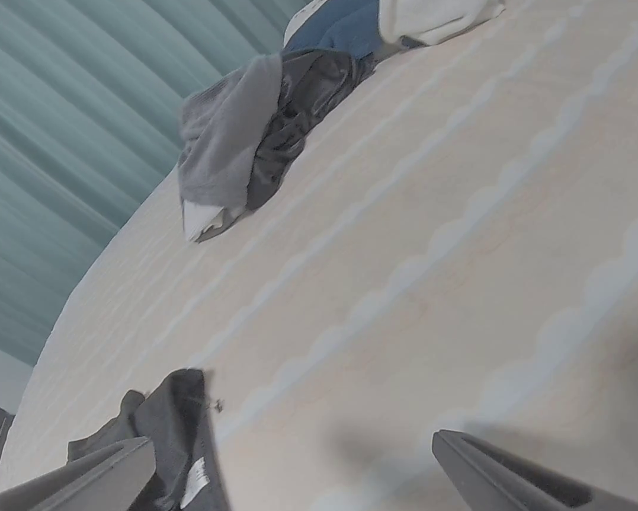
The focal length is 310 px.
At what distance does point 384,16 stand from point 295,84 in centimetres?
13.6

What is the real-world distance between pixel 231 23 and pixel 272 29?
0.639 feet

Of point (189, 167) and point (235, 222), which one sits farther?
point (235, 222)

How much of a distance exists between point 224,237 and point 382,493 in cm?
30.1

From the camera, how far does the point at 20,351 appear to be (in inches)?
66.19

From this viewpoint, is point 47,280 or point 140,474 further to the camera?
point 47,280

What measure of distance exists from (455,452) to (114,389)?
37.5 cm

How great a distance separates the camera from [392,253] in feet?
0.581

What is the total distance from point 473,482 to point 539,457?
0.115 ft

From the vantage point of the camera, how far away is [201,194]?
315 millimetres

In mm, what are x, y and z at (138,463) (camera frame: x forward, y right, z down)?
(68, -52, 61)

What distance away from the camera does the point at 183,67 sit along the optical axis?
1243mm

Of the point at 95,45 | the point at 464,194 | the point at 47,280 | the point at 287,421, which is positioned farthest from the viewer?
the point at 47,280

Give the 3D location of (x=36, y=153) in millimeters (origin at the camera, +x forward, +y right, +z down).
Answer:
(1168, -1432, -574)

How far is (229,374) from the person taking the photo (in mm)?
195

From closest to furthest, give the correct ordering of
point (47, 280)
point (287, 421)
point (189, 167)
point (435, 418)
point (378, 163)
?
point (435, 418), point (287, 421), point (378, 163), point (189, 167), point (47, 280)

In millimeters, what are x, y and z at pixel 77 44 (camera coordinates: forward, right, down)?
(1007, -1064, -1010)

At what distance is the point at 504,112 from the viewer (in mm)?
188

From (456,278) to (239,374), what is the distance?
0.144m

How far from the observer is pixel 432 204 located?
0.181 m

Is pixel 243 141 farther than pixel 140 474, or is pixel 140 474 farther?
pixel 243 141

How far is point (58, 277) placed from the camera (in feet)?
5.065

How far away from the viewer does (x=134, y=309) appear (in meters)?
0.409
